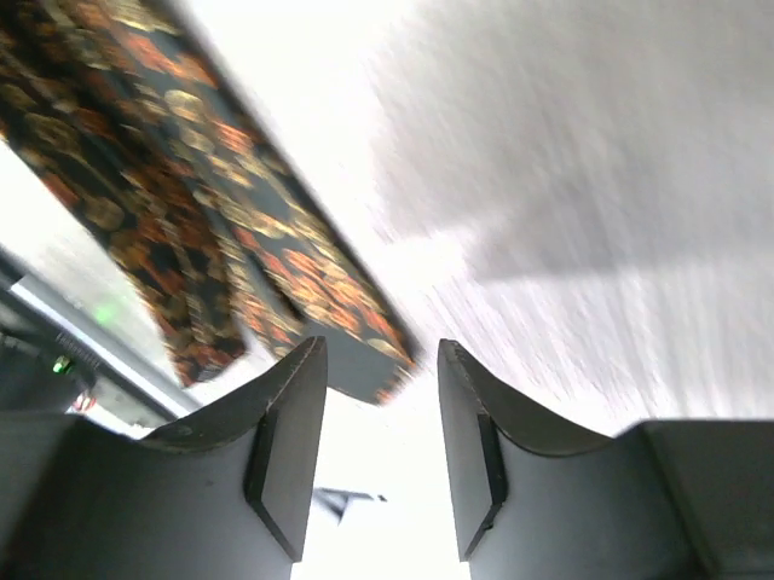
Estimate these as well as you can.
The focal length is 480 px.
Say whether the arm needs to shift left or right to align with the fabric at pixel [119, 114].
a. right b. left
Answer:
b
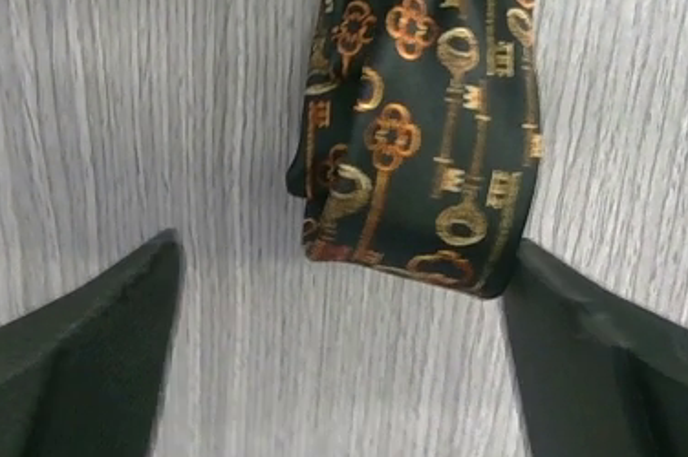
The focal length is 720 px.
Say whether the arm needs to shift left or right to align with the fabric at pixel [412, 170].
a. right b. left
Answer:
a
